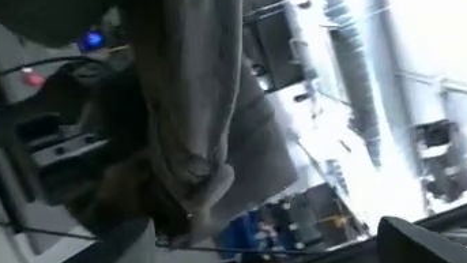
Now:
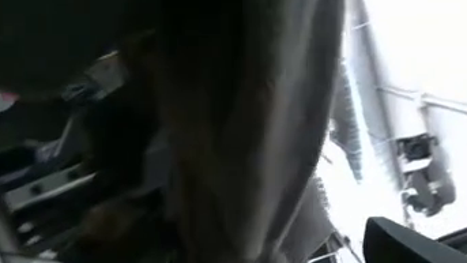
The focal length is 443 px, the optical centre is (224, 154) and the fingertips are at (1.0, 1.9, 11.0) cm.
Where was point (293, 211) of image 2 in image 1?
[227, 120]
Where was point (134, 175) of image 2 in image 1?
[141, 142]
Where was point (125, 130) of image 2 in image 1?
[133, 104]
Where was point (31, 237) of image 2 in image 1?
[55, 190]
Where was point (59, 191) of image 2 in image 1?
[79, 152]
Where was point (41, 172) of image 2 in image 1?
[63, 137]
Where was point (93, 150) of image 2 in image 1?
[105, 121]
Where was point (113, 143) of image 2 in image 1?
[122, 114]
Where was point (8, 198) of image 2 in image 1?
[36, 157]
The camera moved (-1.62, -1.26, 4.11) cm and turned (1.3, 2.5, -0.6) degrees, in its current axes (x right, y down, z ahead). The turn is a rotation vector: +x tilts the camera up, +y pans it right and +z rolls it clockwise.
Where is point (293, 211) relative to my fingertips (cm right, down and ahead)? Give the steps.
In image 1: (227, 120)
Lens distortion: small
Without the rotation = (227, 120) rotated by (-1.3, -2.5, 0.6) degrees = (208, 130)
Parallax in x = 208 - 293 = -85 px
Pixels from centre = 208 - 224 = -16 px
Depth = (focal length · move right - pixels from centre · move ahead) / parallax = (443 · (-1.62) - (-16) · 4.11) / (-85) = (-717.66 - (-65.76)) / (-85) = -651.9 / (-85) = 7.7 cm
Right of the camera = (x - centre x) · depth / focal length = (293 - 224) · 7.7 / 443 = 1.2 cm
Down from the camera = (y - centre y) · depth / focal length = (211 - 154) · 7.7 / 443 = 1.0 cm
From the fingertips = (right, down, depth) - fingertips = (1.2, 1.0, 7.7) - (1.0, 1.9, 11.0) = (0.2, -0.9, -3.3) cm
Between the fingers? no
